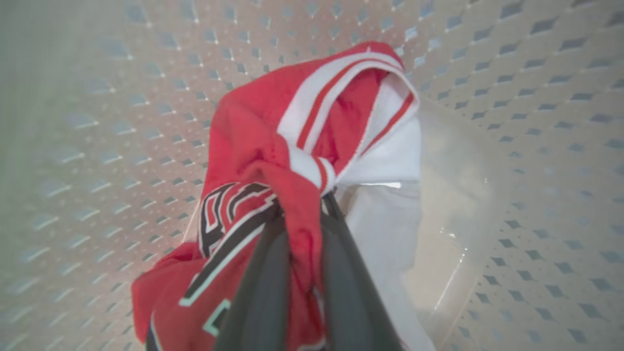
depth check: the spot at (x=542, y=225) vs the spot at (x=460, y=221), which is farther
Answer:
The spot at (x=460, y=221).
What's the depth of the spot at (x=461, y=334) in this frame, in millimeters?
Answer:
Approx. 140 mm.
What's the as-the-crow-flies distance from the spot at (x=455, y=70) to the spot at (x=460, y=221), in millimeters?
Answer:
Approx. 98 mm.
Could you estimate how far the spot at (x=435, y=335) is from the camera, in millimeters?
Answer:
Approx. 153 mm.
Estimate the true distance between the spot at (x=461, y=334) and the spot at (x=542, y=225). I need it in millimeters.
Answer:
Approx. 80 mm.
